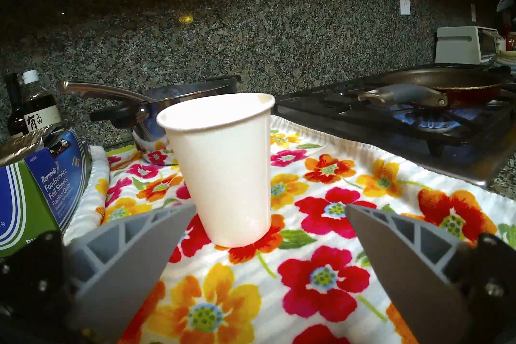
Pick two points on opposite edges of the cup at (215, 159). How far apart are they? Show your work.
Physical span: about 12.2 cm
Endpoints: (215, 95), (215, 244)
Span in the image = 244 - 95 = 149 px
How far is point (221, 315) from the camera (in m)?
0.128
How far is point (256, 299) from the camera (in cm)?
13.6
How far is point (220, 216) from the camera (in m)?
0.166
